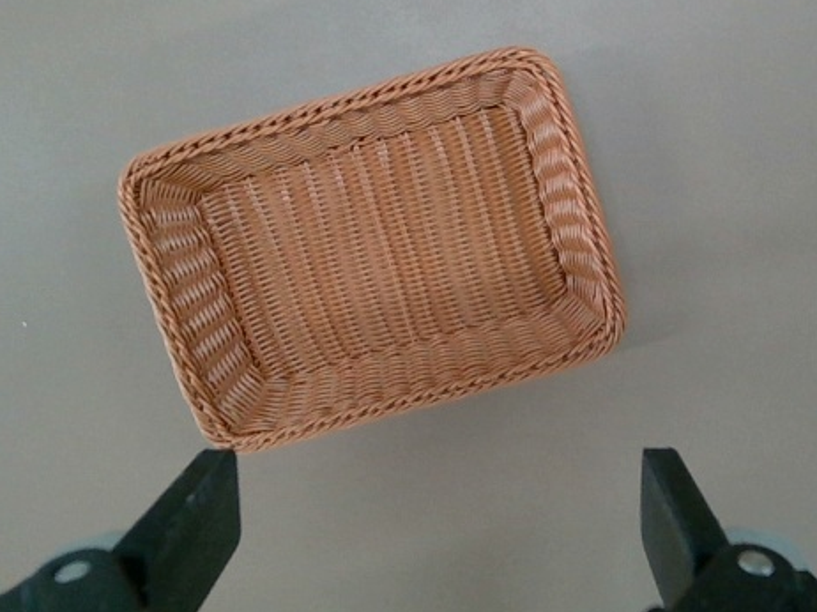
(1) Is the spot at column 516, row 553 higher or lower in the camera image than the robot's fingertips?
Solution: lower
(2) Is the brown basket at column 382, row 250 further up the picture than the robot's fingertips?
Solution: yes
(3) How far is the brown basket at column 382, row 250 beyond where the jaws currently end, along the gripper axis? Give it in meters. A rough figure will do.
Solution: 0.40 metres
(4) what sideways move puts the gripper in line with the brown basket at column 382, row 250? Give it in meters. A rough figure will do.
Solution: 0.07 metres to the left
